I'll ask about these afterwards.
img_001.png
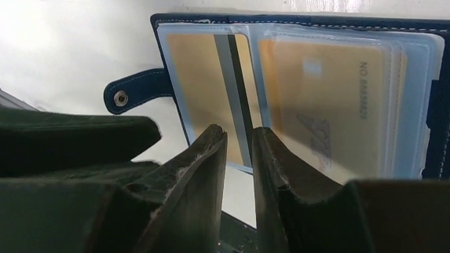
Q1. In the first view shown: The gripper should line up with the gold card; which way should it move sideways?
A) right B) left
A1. A

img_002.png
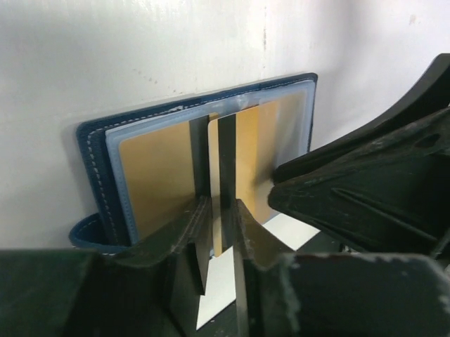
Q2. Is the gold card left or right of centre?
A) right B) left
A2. B

